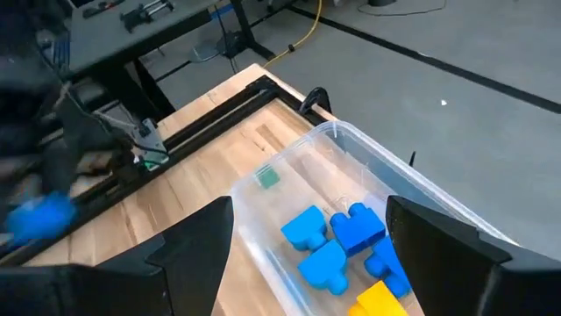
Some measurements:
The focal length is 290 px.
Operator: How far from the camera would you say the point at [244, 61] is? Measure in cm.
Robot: 255 cm.
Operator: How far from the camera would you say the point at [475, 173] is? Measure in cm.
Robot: 137 cm.
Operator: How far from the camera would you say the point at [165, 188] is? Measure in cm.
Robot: 59 cm.
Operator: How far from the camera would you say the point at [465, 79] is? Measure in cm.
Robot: 176 cm.
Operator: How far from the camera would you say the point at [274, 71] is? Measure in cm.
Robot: 235 cm.
